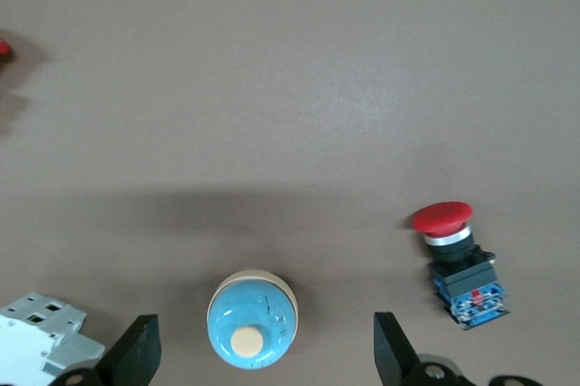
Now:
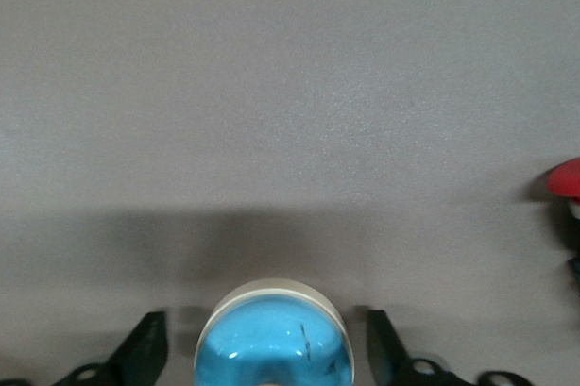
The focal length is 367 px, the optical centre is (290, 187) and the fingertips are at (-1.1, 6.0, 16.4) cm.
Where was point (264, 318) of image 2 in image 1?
[246, 292]
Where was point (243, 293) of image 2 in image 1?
[235, 278]
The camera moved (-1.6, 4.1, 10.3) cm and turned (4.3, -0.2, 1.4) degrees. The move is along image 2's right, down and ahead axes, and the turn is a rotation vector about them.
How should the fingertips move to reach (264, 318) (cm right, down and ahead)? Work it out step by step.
In image 1: (246, 292)
Lens distortion: small, but the parallax is too slight for a reliable depth
Estimated depth ≈ 13.0 cm
Right of the camera = (x - centre x) * depth / focal length = (264 - 290) * 13.0 / 367 = -0.9 cm
Down from the camera = (y - centre y) * depth / focal length = (318 - 187) * 13.0 / 367 = 4.6 cm
Offset = (right, down, depth) - fingertips = (-0.9, 4.6, 13.0) - (-1.1, 6.0, 16.4) = (0.2, -1.4, -3.4) cm
Would closing now pinch that exact spot? maybe
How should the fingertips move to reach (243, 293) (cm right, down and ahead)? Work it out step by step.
In image 1: (235, 278)
Lens distortion: small, but the parallax is too slight for a reliable depth
Estimated depth ≈ 14.8 cm
Right of the camera = (x - centre x) * depth / focal length = (243 - 290) * 14.8 / 367 = -1.9 cm
Down from the camera = (y - centre y) * depth / focal length = (293 - 187) * 14.8 / 367 = 4.3 cm
Offset = (right, down, depth) - fingertips = (-1.9, 4.3, 14.8) - (-1.1, 6.0, 16.4) = (-0.8, -1.7, -1.6) cm
Would closing now pinch that exact spot? no
